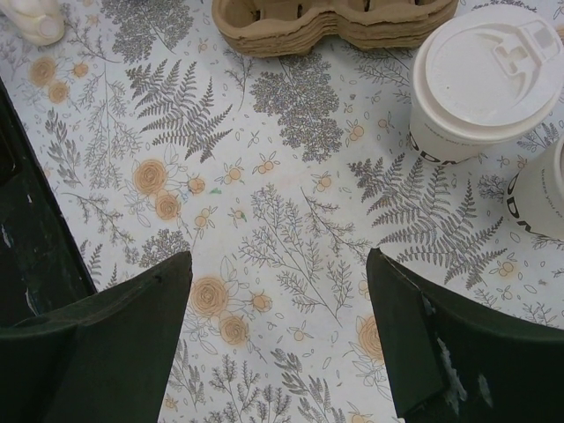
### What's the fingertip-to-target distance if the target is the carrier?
24.8 centimetres

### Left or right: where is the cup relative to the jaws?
right

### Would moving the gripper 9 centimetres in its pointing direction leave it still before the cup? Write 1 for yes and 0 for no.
1

